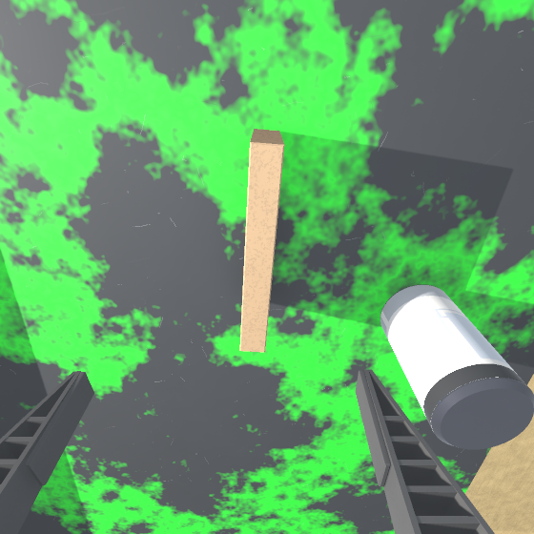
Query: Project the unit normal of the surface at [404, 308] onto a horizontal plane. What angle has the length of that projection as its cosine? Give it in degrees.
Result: 0°
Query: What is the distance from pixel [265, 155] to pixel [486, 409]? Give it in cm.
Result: 21 cm
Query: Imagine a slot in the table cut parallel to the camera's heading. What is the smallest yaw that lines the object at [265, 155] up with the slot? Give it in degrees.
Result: 5°
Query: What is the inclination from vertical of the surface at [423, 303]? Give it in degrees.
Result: 0°
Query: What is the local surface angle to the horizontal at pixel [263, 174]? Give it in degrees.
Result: 0°
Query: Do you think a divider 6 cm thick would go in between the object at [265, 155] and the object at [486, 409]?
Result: yes
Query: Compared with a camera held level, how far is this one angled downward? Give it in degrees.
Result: 63°
